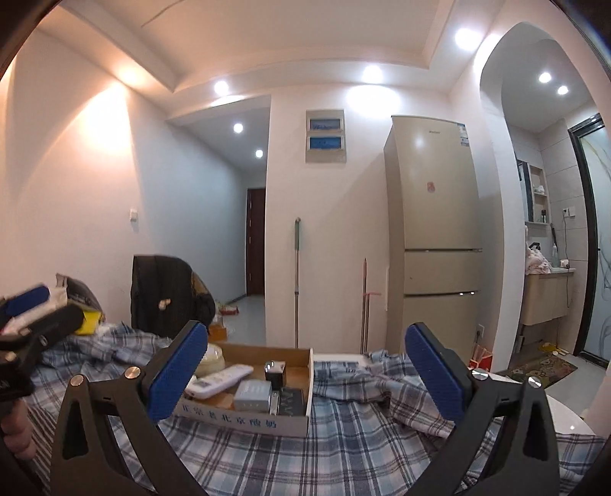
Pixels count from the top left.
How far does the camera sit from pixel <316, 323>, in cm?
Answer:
Maybe 173.5 centimetres.
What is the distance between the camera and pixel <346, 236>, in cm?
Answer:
Its depth is about 171.3 centimetres.
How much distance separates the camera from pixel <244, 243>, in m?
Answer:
About 4.596 metres from the camera.
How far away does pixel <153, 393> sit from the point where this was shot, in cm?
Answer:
Its depth is about 5.7 centimetres.
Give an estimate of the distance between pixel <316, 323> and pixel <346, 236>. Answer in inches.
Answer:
27.4 inches or so.
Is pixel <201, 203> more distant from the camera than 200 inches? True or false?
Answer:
False
